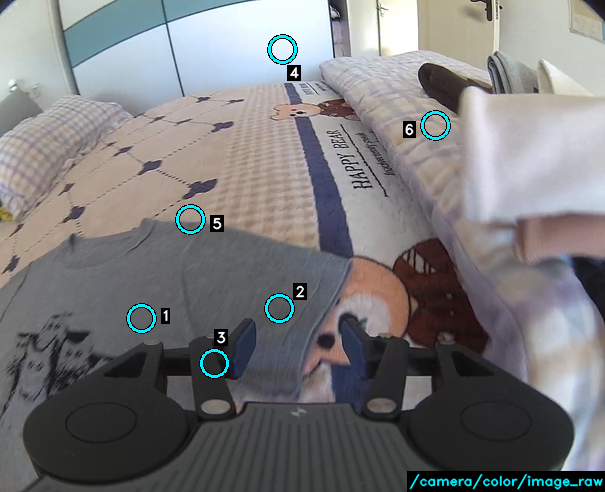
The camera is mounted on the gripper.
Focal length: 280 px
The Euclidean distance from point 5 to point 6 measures 0.345 metres.
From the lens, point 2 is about 0.236 metres away.
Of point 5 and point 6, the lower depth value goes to point 6.
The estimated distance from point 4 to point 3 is 1.623 metres.
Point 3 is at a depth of 0.075 metres.
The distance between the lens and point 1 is 0.244 metres.
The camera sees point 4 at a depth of 1.219 metres.
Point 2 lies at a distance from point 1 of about 0.141 metres.
